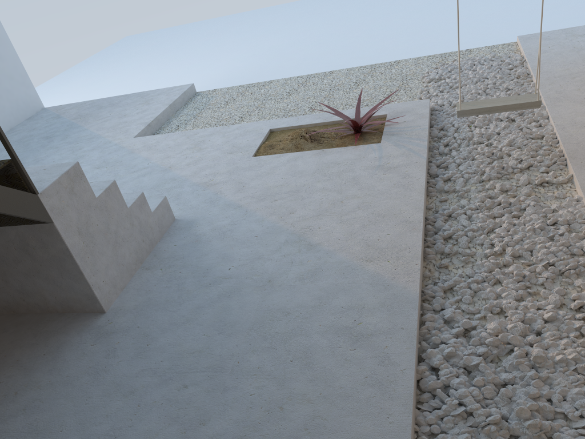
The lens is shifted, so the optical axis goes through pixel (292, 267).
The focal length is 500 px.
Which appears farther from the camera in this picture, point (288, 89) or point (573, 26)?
point (573, 26)

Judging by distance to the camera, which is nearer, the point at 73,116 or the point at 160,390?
the point at 160,390

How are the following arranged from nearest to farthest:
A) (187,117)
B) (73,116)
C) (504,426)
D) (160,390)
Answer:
1. (504,426)
2. (160,390)
3. (187,117)
4. (73,116)

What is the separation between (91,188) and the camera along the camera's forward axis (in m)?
2.64

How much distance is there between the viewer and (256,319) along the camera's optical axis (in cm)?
241

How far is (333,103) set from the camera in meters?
4.92

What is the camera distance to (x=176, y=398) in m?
2.11

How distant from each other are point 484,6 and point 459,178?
768 cm

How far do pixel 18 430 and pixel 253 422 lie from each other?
3.48 feet

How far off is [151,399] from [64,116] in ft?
17.7

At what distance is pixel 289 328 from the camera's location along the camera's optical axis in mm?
2307

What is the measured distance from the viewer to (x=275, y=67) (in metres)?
8.97

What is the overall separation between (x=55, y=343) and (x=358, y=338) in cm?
157

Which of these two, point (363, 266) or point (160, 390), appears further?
point (363, 266)

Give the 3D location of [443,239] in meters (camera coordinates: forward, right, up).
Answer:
(2.77, 0.83, 0.15)

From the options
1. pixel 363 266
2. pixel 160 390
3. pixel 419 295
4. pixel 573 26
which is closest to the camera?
pixel 160 390

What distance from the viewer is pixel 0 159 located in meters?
5.48

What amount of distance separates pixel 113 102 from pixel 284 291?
4.99 m

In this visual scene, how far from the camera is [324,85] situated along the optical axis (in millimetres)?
5429

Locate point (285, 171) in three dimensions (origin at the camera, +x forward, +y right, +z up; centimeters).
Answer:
(365, -5, 69)

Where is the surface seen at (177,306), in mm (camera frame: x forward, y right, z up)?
(2628, -600, -205)

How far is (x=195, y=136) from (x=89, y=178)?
102 cm

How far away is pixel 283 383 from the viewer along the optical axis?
2.05 meters
